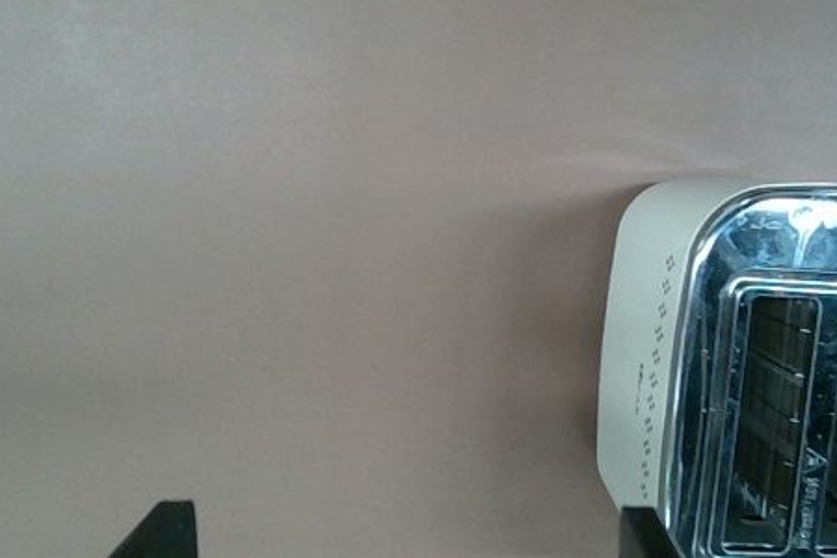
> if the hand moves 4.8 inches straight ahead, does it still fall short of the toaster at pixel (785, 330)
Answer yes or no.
Yes.
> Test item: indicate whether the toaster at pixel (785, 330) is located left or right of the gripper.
Easy: right.
